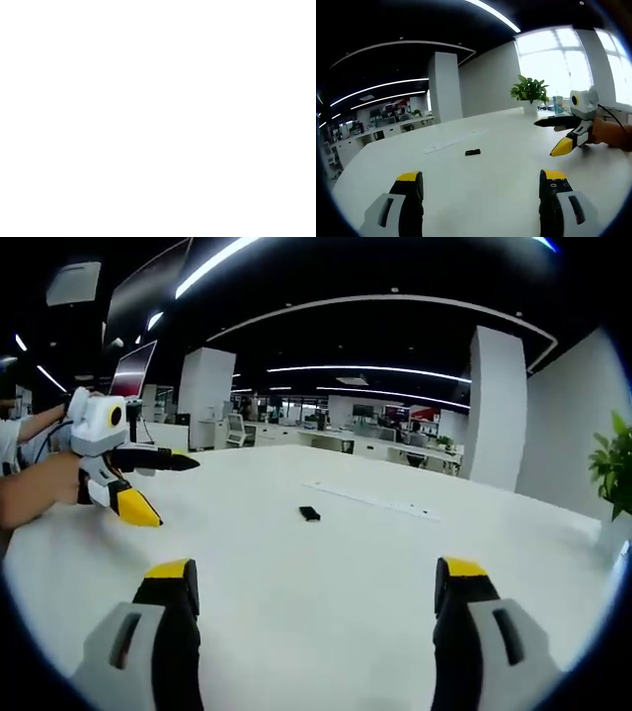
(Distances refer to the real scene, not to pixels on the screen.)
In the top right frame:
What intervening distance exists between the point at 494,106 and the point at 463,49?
1965 mm

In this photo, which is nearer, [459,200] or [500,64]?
[459,200]

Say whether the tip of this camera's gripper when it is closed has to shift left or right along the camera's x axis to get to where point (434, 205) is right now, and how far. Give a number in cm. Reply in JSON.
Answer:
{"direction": "left", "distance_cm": 6.0}

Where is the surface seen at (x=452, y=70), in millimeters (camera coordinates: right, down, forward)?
(-728, -1461, 2491)

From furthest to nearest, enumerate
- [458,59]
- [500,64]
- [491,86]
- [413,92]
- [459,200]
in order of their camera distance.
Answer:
[413,92] > [458,59] > [491,86] > [500,64] > [459,200]

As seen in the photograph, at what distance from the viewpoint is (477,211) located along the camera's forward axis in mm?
98

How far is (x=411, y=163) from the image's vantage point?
23.3 cm

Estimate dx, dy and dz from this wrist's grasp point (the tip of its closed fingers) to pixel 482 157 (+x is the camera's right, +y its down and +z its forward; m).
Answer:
(0.011, 0.031, 0.124)

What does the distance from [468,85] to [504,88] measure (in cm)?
142.2

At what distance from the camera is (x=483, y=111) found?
10.546ft

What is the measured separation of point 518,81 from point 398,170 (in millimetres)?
2602

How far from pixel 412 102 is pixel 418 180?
5.647 m

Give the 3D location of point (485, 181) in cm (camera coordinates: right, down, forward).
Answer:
(1.1, 9.6, 15.9)

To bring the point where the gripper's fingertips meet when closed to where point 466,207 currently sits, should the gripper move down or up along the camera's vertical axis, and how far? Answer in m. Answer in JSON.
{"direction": "down", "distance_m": 0.059}

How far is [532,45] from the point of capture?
1.726 metres

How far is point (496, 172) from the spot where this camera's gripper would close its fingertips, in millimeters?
77

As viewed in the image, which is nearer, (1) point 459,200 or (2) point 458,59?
(1) point 459,200

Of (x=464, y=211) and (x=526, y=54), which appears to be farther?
(x=526, y=54)

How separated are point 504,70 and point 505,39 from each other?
3.172ft

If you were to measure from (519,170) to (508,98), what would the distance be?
8.323ft

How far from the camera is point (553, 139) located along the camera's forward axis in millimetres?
275

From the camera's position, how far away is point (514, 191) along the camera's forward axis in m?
0.127

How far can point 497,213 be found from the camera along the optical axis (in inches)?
3.62

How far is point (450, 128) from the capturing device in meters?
0.632

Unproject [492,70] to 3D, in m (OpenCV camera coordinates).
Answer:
(0.379, -1.506, 2.651)

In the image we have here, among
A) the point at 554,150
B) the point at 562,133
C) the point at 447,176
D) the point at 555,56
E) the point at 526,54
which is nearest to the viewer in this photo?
the point at 554,150

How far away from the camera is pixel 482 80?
2.967 metres
